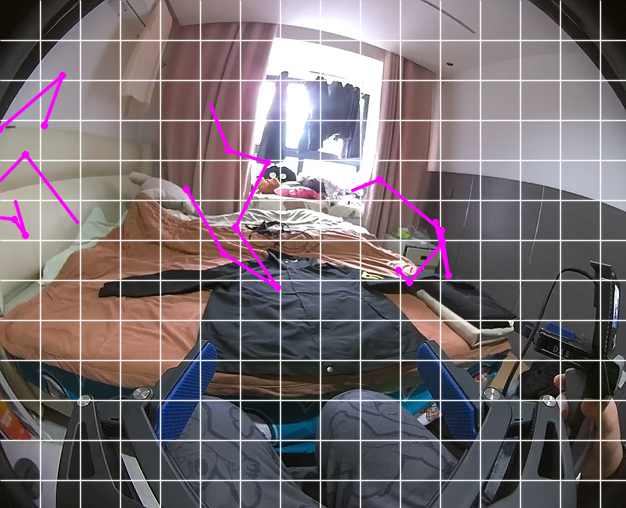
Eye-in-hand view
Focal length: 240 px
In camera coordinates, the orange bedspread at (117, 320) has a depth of 0.45m.
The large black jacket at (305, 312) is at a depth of 0.63m.
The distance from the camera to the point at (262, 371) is 0.42m.
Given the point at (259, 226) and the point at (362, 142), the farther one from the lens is the point at (362, 142).
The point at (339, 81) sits 1.94m from the camera.
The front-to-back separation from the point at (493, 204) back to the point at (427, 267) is 0.58m.
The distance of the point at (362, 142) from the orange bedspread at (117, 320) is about 2.47m.
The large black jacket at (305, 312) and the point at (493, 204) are 1.67m apart.
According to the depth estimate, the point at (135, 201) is 0.99m from the camera.
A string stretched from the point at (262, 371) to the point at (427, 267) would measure 1.90m.
